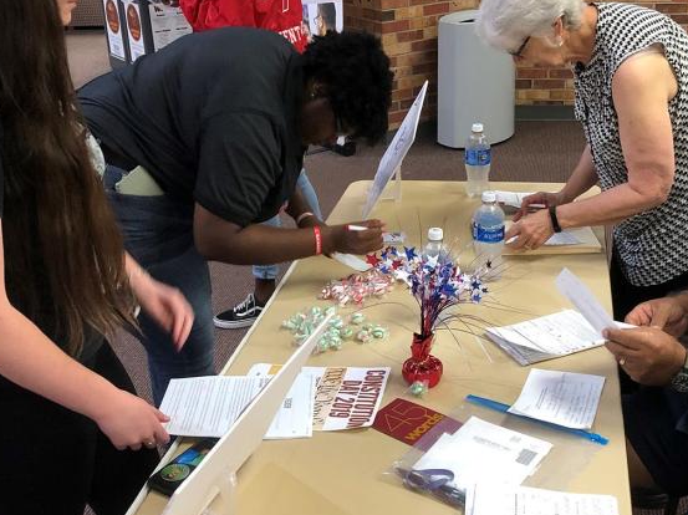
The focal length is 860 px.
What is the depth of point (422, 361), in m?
1.59
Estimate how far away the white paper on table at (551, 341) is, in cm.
173.9
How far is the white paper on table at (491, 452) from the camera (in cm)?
140.4
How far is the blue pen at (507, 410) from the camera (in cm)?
151.7
